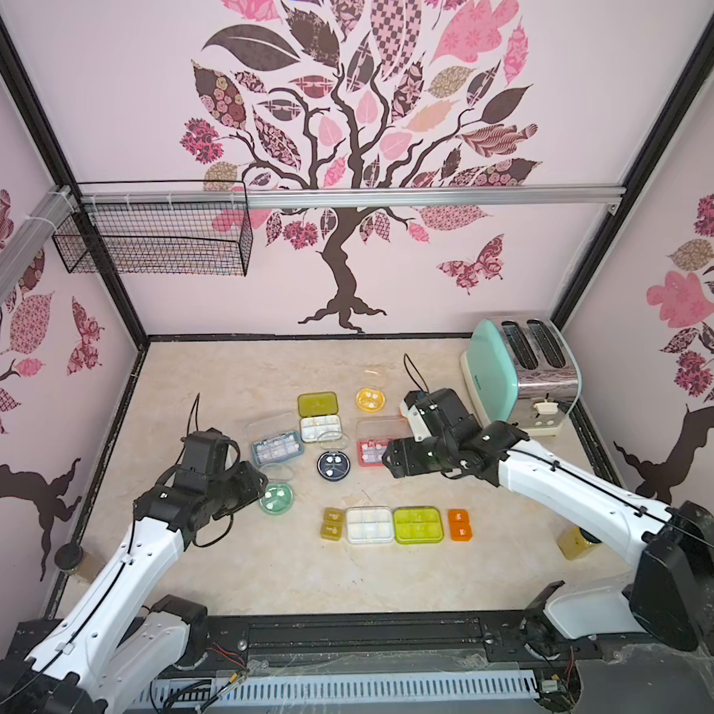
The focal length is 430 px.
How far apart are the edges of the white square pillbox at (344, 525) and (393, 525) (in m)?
0.10
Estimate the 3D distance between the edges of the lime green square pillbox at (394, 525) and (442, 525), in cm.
10.0
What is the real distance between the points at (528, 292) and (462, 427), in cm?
73.0
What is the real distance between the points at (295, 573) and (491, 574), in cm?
37.6
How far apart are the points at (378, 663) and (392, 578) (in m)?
0.14
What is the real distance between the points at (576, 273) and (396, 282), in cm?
46.2
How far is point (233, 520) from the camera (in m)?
0.70
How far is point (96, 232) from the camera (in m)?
0.98
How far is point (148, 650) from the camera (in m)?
0.56
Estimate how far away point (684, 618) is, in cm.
41.9
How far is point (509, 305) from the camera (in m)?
1.23
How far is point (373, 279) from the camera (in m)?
1.16
